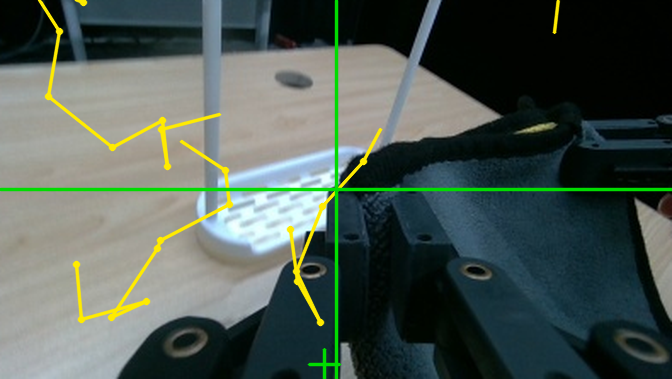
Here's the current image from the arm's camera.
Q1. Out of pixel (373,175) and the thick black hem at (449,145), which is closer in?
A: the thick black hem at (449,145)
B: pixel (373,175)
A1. B

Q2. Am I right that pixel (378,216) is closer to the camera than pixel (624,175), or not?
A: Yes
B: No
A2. A

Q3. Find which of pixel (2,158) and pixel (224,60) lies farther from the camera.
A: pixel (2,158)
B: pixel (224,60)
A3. B

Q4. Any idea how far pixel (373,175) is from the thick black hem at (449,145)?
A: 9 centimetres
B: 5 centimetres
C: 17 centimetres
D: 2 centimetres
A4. B

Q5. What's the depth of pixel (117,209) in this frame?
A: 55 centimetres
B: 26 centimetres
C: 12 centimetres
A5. B

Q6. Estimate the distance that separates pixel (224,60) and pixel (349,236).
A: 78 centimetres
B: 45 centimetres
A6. B

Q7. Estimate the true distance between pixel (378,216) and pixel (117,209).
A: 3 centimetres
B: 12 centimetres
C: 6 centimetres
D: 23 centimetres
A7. D

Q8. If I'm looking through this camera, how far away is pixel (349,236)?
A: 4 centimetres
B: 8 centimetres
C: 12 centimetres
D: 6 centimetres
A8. B

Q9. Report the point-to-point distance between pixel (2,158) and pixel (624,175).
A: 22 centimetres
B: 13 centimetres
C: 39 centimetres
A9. C

